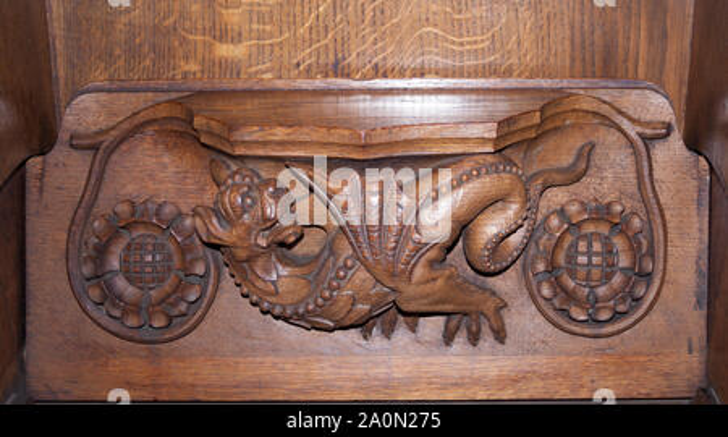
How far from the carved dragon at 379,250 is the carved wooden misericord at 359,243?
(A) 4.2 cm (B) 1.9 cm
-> (B)
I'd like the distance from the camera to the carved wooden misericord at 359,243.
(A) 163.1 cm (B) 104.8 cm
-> (B)
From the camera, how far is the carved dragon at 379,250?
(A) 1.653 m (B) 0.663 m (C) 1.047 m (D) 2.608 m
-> (C)
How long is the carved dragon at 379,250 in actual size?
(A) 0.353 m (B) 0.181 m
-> (A)
